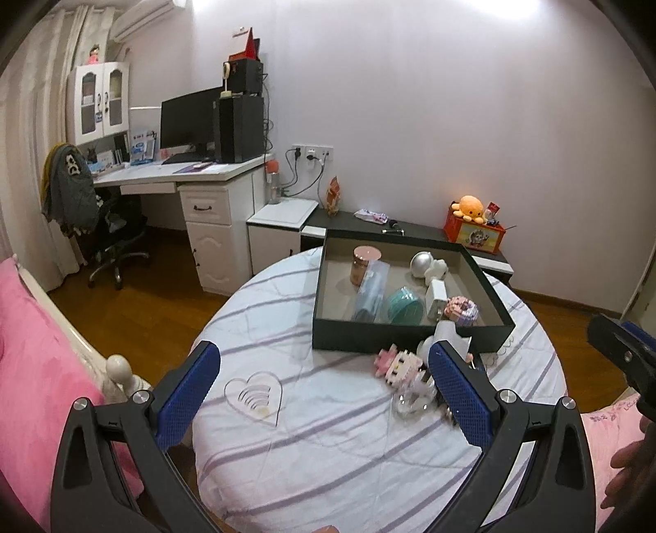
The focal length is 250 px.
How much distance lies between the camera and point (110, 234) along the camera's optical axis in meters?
1.240

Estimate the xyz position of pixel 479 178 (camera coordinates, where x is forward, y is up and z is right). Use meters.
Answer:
(1.218, 0.540, 0.940)

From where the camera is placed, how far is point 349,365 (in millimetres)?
284

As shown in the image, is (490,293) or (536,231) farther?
(536,231)

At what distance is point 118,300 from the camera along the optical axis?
126.1 cm

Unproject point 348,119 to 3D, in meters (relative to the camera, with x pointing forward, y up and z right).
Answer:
(1.231, 0.845, 0.151)

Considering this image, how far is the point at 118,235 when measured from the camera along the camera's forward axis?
1.315 m

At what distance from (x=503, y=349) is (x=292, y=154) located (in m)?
1.445

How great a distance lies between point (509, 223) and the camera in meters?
1.292

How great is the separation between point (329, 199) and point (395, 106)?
2.187ft

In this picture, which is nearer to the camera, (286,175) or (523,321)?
(523,321)

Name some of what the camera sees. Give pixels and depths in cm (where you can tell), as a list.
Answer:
- striped cloth (328, 443): 20.2 cm
- teal roll (405, 310): 29.5 cm
- clear heart-shaped dish (414, 400)
- pink jar (366, 265)
- monitor (193, 123): 124.0 cm
- office chair (111, 242): 127.4 cm

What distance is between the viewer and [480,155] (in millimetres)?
1144

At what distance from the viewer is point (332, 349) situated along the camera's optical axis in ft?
0.987

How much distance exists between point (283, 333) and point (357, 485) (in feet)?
0.680

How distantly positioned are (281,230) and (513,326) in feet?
3.743

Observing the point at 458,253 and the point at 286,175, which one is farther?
the point at 286,175

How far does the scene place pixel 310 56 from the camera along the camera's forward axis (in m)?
1.055
